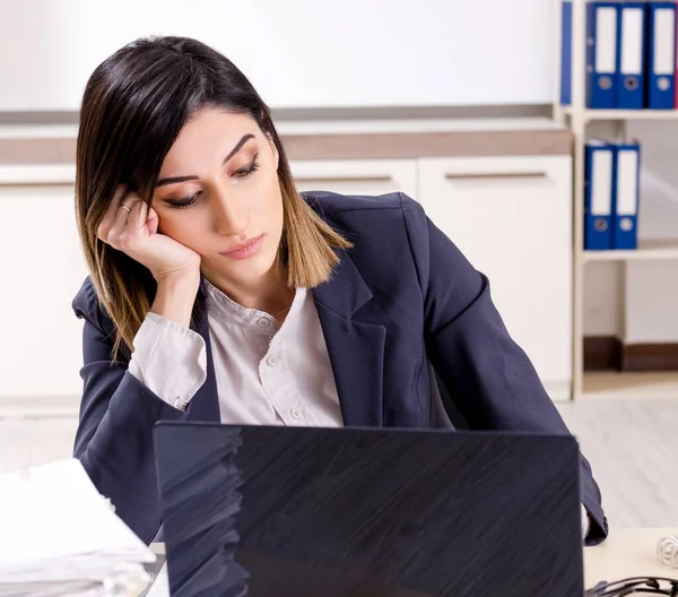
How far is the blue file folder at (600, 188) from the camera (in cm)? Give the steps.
Opposite edges: (598, 140), (597, 250)
Real size ≈ 34.5 cm
Size in the image = √((598 - 597)² + (250 - 140)²) = 110 px
Focal length ≈ 1160 px
Depth = focal length × real size / size in the image = 1160 × 34.5 / 110 = 363.8 cm
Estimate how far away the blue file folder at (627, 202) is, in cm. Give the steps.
Opposite edges: (627, 143), (624, 249)
Real size ≈ 33.2 cm
Size in the image = √((627 - 624)² + (249 - 143)²) = 106 px
Depth = focal length × real size / size in the image = 1160 × 33.2 / 106 = 363.3 cm
